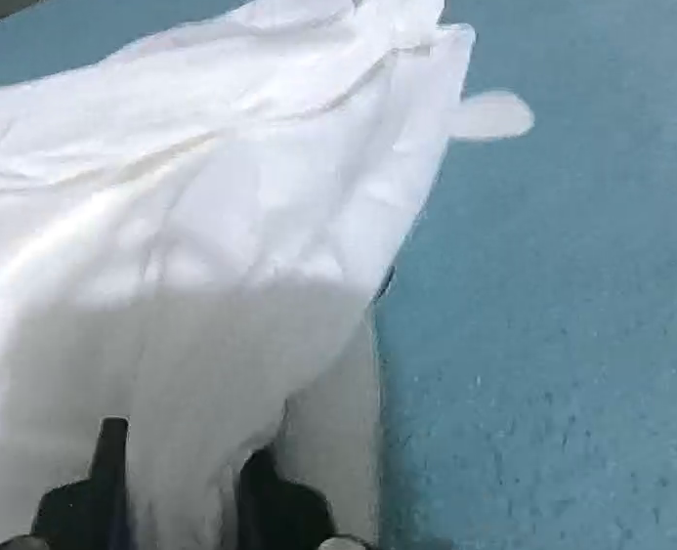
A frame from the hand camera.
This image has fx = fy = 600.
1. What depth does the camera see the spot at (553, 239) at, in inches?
5.6 inches
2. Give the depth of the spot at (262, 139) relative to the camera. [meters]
0.156 meters
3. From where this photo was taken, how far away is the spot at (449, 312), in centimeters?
13.5 centimeters
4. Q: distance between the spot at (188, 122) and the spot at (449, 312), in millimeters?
89 millimeters
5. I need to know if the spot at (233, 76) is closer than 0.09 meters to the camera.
no
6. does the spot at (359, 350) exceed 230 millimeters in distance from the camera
no
